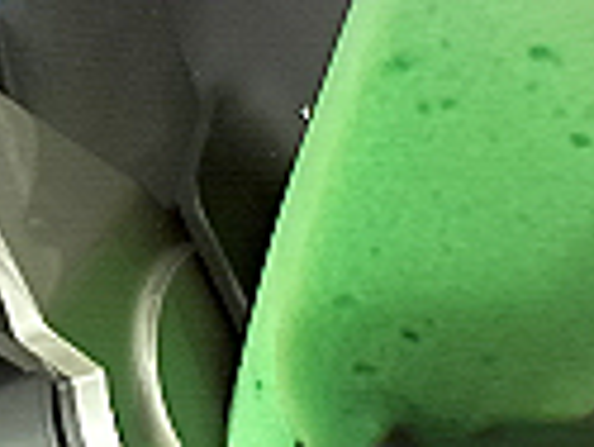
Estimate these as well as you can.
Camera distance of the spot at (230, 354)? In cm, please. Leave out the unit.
16.3

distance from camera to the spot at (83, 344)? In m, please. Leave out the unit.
0.121

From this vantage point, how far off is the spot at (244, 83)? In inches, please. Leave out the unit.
7.7

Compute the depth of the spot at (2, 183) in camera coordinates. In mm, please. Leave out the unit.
132

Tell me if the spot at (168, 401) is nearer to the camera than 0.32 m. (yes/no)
yes

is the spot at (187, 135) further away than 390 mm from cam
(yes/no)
no

